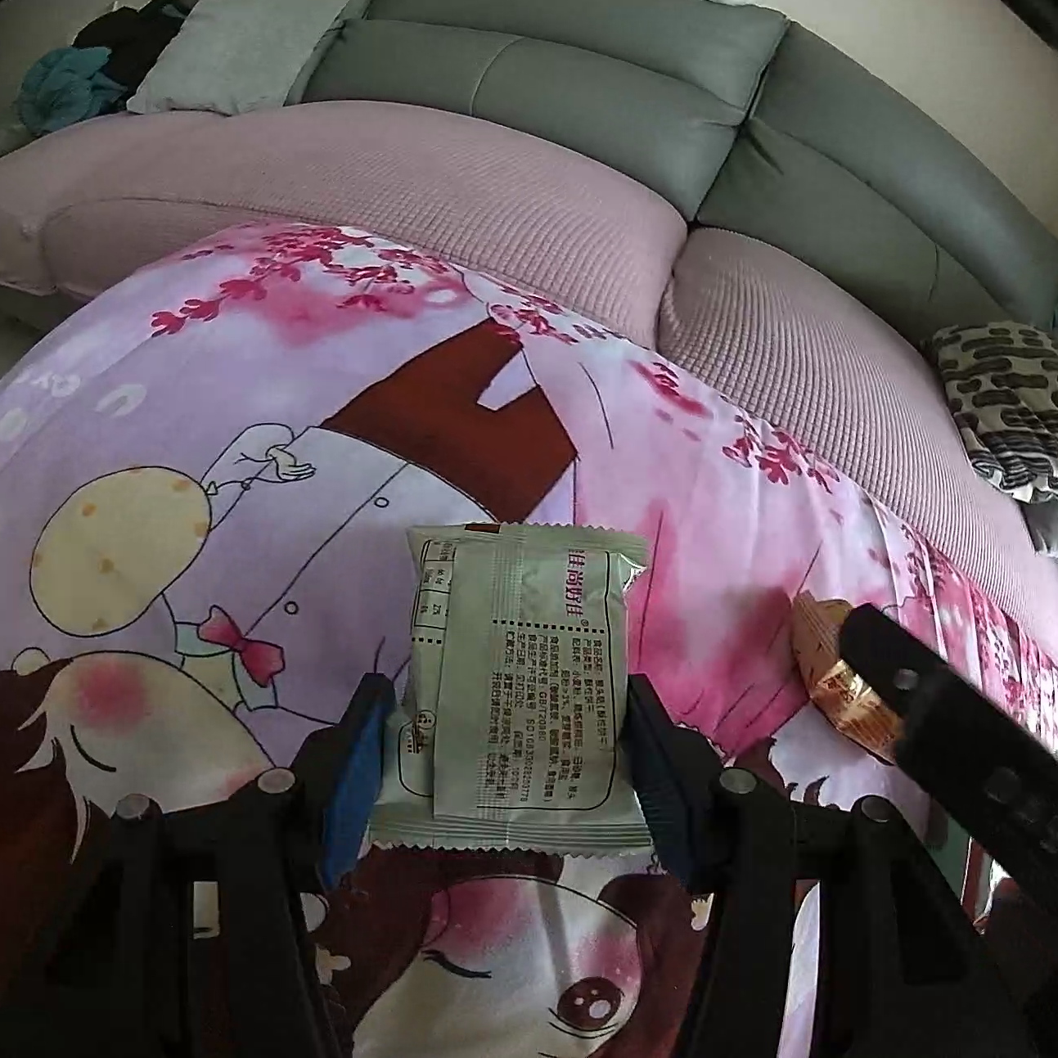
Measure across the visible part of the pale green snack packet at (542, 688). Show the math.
True size ≈ 4.7 cm
Endpoints: (411, 688), (626, 688)
Size in the image = 626 − 411 = 215 px
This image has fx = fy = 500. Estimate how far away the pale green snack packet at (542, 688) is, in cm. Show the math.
Depth = focal length × true size ÷ size in the image = 500 × 4.7 ÷ 215 = 10.9 cm
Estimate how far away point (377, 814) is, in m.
0.098
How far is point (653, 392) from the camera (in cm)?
24.3
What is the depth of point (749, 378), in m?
0.321
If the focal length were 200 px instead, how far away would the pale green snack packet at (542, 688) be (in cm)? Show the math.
Depth = focal length × true size ÷ size in the image = 200 × 4.7 ÷ 215 = 4.4 cm
